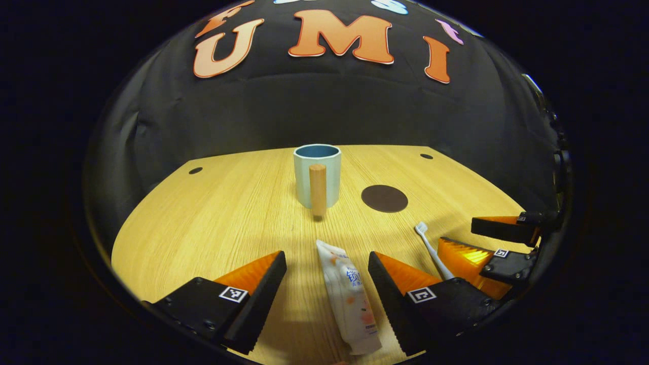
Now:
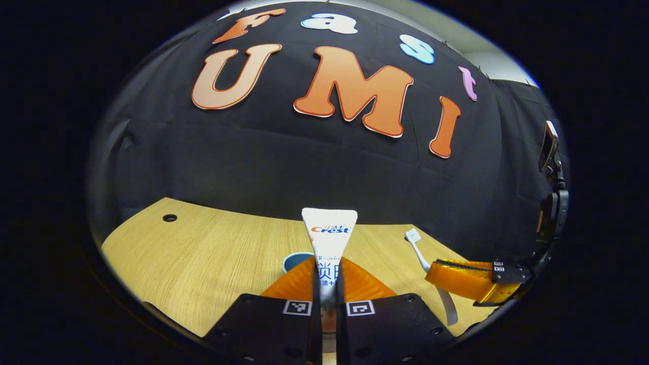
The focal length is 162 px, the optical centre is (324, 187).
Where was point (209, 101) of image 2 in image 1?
[212, 70]
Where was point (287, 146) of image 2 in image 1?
[291, 83]
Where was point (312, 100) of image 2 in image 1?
[303, 46]
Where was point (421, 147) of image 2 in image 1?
[417, 73]
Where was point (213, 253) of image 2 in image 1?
[238, 181]
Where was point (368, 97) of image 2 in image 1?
[353, 37]
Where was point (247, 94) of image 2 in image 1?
[245, 55]
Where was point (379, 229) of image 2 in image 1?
[397, 150]
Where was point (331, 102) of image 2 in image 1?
[321, 45]
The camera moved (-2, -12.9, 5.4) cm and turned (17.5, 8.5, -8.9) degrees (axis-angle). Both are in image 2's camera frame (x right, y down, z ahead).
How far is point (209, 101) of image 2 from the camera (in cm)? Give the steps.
In image 1: (212, 70)
Lens distortion: too large to triangulate
Depth by eye ≈ 35.2 cm
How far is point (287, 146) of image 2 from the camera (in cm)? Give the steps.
In image 1: (291, 83)
Lens distortion: too large to triangulate
Depth by eye ≈ 46.8 cm
